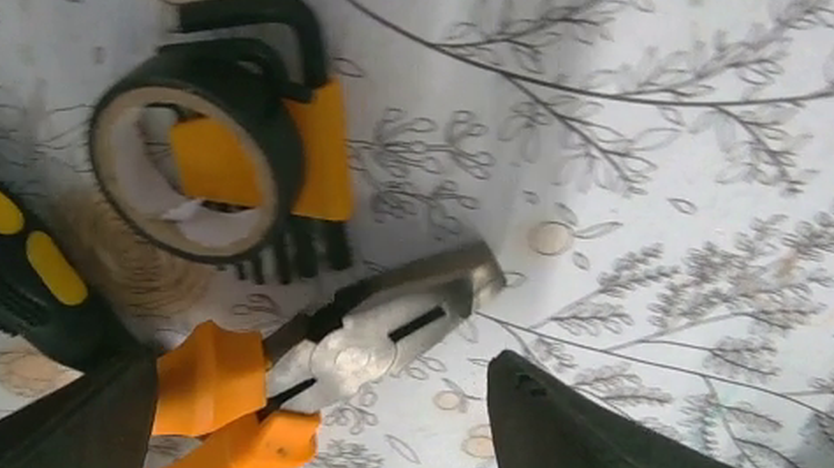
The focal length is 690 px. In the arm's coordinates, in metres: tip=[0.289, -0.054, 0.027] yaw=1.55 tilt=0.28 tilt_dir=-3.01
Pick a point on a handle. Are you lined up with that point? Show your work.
Handle: at (252, 449)
Going straight down, the gripper lands at: (319, 360)
Gap right in the picture ≈ -0.015 m
Gap up in the picture ≈ -0.020 m
Picture right, in the arm's axes = (cos(yaw), sin(yaw)) = (cos(1.55), sin(1.55)) = (0.021, 1.000)
Picture up, in the arm's axes = (-sin(yaw), cos(yaw)) = (-1.000, 0.021)
Move = gap right × picture right + gap up × picture up = -0.015 × (0.021, 1.000) + (-0.020) × (-1.000, 0.021) = (0.020, -0.015) m
Target = tip + move = (0.289, -0.054) + (0.020, -0.015) = (0.309, -0.069) m
Length of the move = √(0.020² + (-0.015)²) = 0.025 m
Lined up (within 0.02 m)? 0.025 ≥ 0.02, so no
